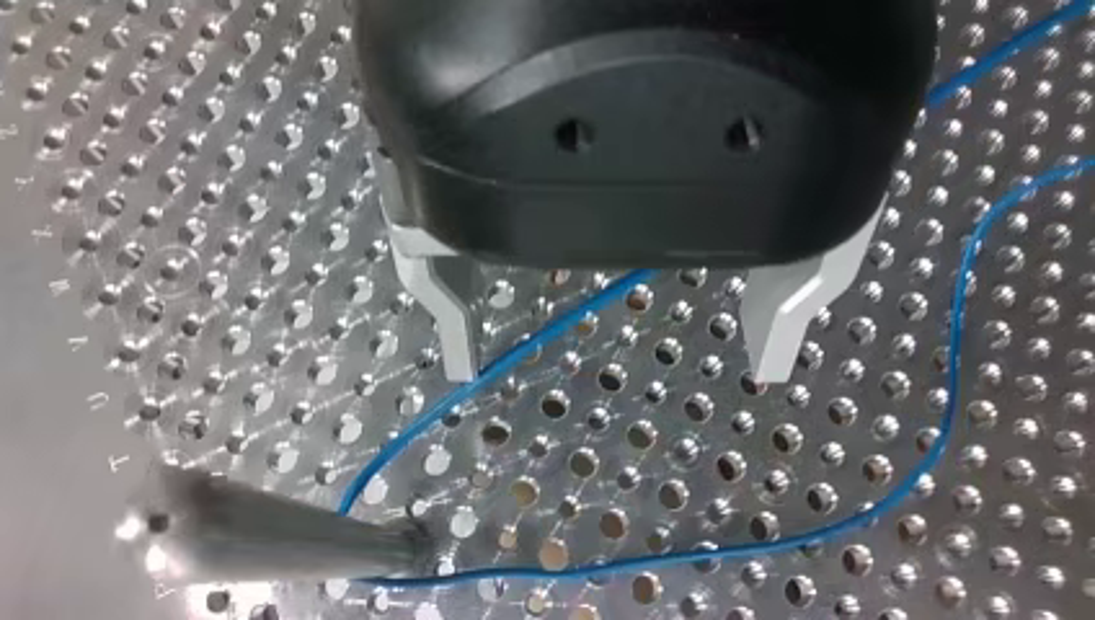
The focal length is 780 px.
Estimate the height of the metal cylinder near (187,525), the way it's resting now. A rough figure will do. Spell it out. Sixteen centimetres.
